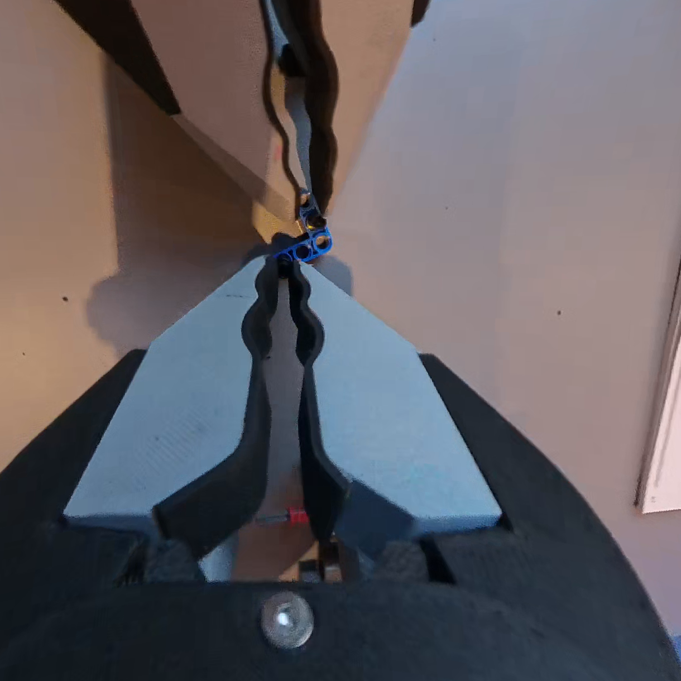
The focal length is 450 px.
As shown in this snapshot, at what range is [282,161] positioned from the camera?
0.400 ft

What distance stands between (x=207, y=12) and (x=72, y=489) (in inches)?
3.67

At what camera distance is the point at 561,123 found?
183 mm

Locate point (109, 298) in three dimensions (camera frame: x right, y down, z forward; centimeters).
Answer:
(-8.3, -1.6, 14.9)

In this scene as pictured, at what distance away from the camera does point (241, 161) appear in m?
0.117

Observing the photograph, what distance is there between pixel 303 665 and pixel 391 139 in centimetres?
16.1

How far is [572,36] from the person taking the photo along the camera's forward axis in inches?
6.91

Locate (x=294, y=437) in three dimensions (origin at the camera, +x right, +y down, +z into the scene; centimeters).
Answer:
(-2.1, 3.8, 18.3)

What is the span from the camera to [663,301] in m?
0.220

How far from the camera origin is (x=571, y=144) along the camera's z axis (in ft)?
0.612

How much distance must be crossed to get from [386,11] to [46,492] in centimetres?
12.0

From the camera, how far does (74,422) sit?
0.244 feet

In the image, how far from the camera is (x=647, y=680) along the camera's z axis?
0.056 metres

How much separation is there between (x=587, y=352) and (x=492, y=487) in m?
0.163

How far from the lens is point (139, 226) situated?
0.146 m

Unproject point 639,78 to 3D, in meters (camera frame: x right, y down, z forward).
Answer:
(0.115, -0.105, 0.188)
